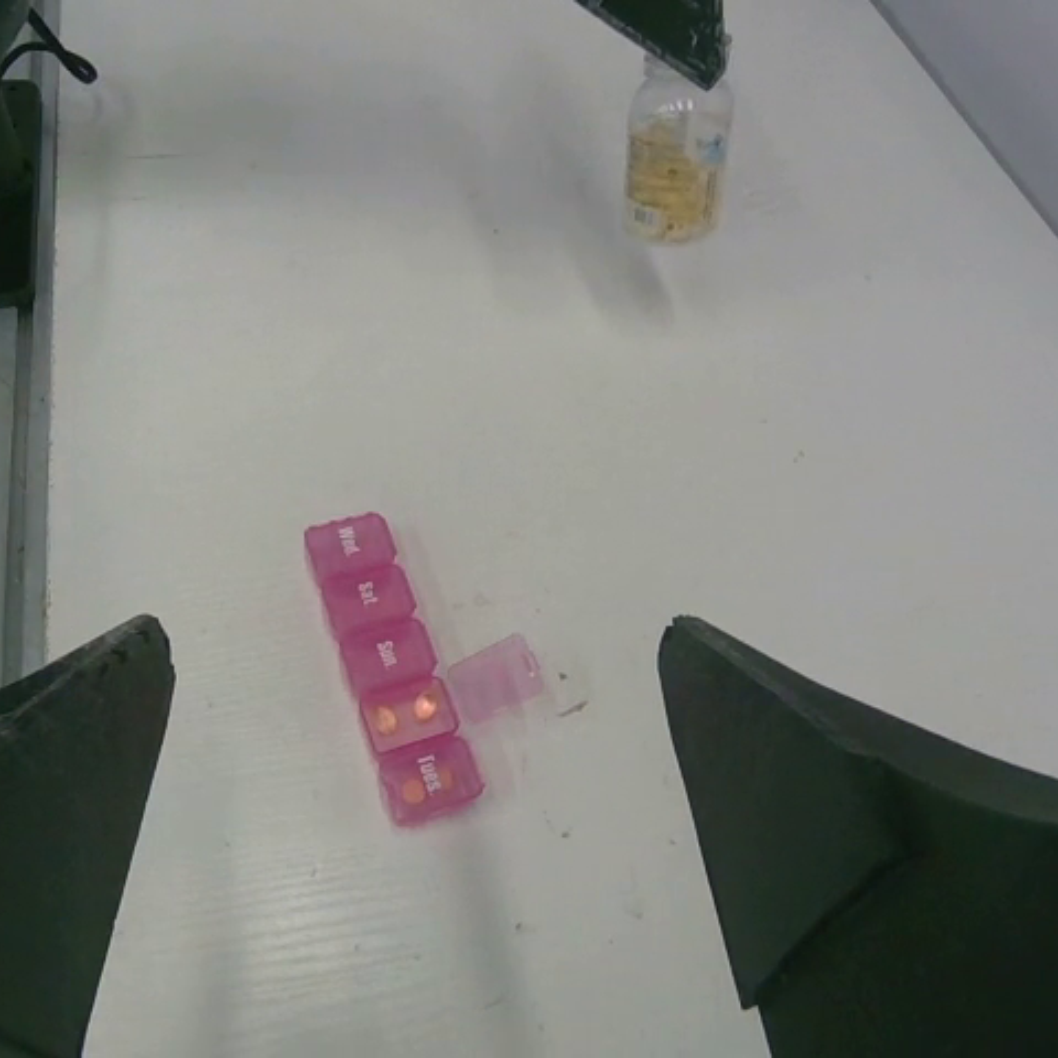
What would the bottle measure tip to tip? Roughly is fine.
approx. 0.07m
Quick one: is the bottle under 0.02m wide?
no
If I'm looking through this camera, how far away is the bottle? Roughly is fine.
approx. 0.41m
